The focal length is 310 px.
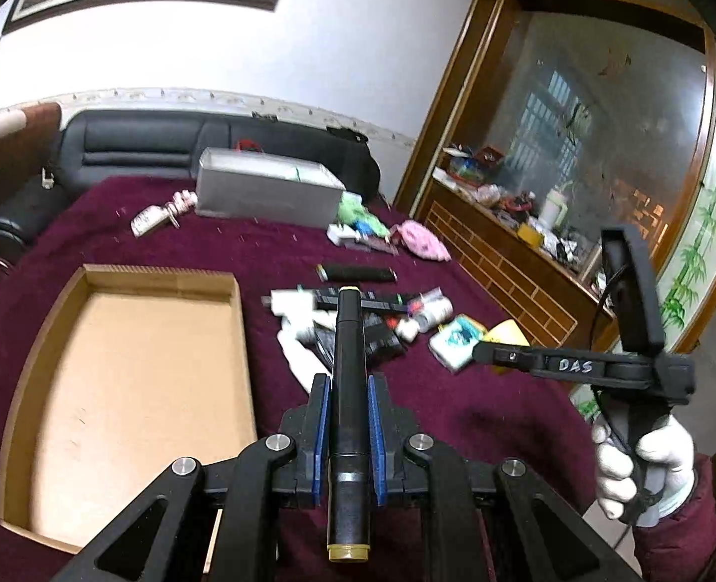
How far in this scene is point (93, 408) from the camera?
168 mm

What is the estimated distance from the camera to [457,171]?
4.302ft

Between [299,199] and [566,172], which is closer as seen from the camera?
[299,199]

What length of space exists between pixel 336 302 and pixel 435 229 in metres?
1.204

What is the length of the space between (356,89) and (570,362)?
182.9 centimetres

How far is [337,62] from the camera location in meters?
1.368

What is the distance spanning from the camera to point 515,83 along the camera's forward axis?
1.192m

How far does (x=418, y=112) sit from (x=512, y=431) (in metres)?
1.948

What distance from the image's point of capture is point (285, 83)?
4.445ft

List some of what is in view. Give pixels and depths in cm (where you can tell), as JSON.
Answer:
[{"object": "shallow open brown cardboard tray", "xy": [45, 348]}, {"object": "maroon velvet tablecloth", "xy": [444, 398], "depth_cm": 34.2}, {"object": "yellowish end cap", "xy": [349, 553], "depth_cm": 6.3}]

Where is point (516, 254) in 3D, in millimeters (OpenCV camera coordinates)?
(599, -142, 1045)

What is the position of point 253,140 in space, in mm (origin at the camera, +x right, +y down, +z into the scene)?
(-500, -743, 1307)

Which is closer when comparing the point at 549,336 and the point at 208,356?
the point at 208,356

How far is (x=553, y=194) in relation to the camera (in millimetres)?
1070

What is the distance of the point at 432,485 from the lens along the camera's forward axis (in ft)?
0.199

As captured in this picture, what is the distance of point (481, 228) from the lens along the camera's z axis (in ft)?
3.923

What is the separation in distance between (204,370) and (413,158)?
1.748 meters
